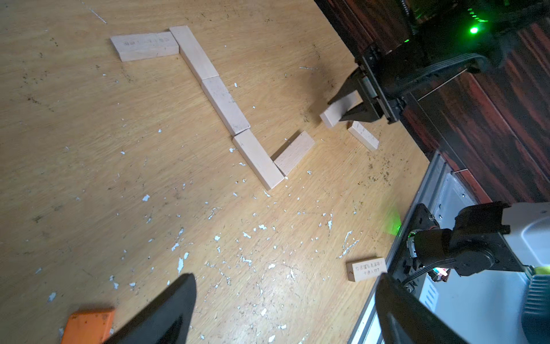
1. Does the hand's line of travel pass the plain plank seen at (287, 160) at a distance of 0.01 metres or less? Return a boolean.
False
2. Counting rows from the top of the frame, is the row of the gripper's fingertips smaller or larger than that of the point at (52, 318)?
Smaller
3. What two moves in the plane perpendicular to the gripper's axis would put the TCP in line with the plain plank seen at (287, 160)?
Right: 0.010 metres; down: 0.033 metres
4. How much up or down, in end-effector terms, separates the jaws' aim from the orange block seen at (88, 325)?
Down: 0.095 metres
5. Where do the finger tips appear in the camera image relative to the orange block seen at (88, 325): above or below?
Above
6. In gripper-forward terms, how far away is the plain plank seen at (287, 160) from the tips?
0.220 metres
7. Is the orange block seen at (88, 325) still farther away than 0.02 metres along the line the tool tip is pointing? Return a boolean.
True
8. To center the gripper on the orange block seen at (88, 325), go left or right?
Left
